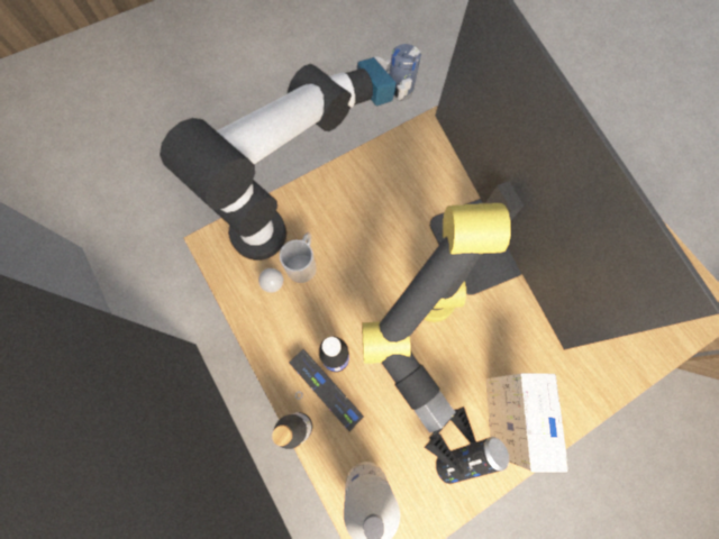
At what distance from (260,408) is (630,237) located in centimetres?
154.9

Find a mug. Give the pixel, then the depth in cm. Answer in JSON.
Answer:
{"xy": [298, 259], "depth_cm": 100.6}

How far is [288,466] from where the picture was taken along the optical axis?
1.672 m

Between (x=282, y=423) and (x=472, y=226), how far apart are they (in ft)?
1.543

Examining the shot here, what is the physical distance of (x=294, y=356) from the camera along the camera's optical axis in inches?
35.60

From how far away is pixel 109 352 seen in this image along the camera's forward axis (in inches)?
41.07

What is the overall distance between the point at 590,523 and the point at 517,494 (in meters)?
0.295

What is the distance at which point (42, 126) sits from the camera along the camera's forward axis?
2.127 meters

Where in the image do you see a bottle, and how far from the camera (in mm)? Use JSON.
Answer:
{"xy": [370, 503], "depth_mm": 613}

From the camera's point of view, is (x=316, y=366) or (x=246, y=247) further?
(x=246, y=247)

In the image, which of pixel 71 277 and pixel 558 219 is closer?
pixel 558 219

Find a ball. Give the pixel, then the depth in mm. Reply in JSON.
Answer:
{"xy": [271, 280], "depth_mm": 937}

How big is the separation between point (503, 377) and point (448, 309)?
193mm

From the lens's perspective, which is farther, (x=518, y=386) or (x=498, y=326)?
(x=498, y=326)

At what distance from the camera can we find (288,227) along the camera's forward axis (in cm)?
103.5

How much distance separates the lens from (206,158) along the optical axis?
2.108ft

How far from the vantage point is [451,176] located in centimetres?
108.6

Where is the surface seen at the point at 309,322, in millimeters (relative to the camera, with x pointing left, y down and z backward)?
(116, 124, -965)

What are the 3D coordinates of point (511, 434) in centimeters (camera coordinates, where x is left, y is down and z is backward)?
(-28.4, 30.7, -77.6)

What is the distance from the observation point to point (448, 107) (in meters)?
0.887
